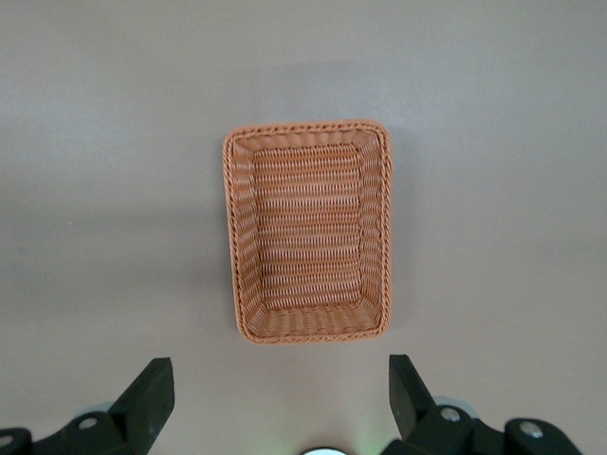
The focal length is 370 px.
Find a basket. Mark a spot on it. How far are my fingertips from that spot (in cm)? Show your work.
Where the fingertips would meet: pixel (281, 362), depth ≈ 16.4 cm
Basket: pixel (308, 184), depth ≈ 59.5 cm
Ahead = object depth - fingertip depth = 59.5 - 16.4 = 43.1 cm
Right of the fingertips ≈ 1.6 cm
Down from the fingertips ≈ -13.2 cm
Total distance = √(ahead² + right² + down²) = √(43.1² + 1.6² + (-13.2)²) = 45.1 cm
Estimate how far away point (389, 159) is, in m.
0.530
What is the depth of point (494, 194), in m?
0.597
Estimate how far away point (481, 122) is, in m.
0.576
